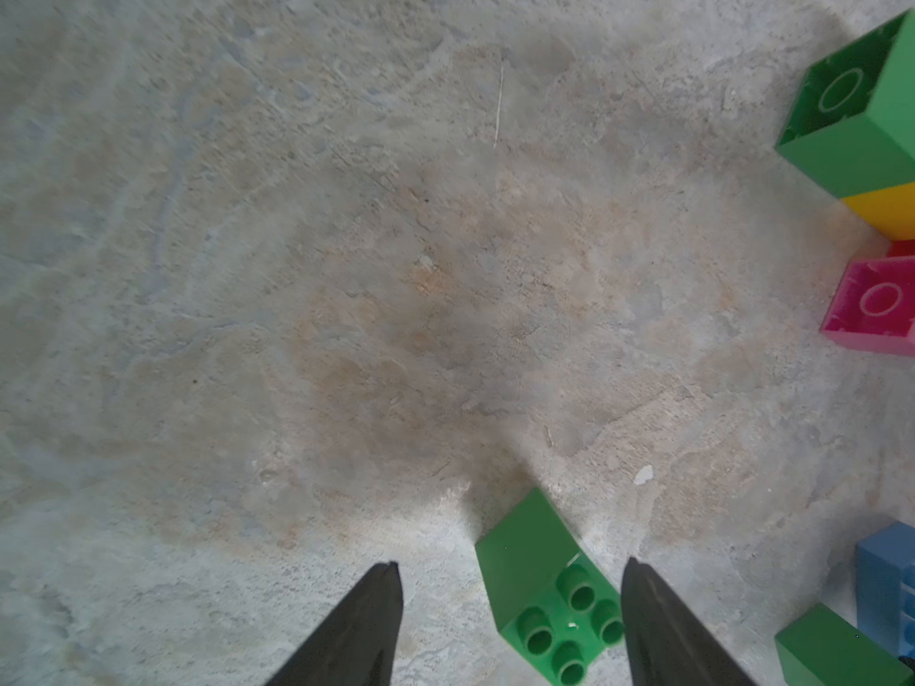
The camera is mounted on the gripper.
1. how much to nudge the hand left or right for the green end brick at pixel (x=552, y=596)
right by 1.1 cm
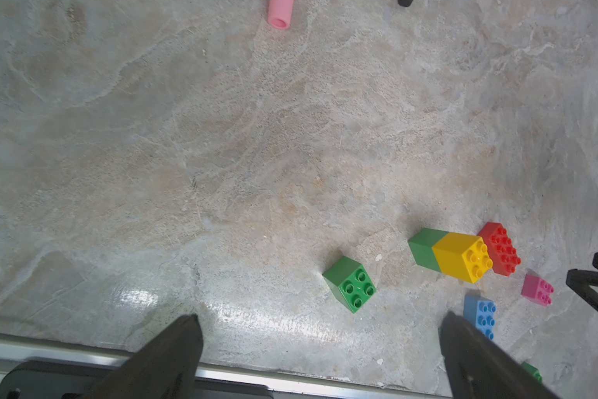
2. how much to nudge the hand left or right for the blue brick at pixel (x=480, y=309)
right by 20.0 cm
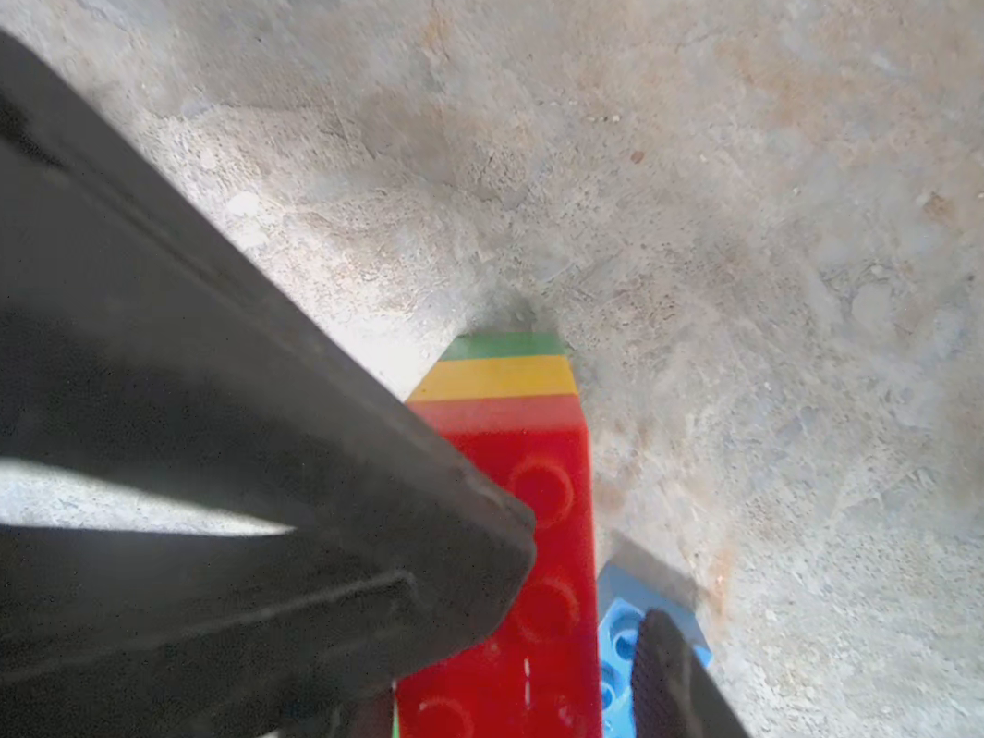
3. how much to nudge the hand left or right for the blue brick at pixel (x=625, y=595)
right by 3.1 cm
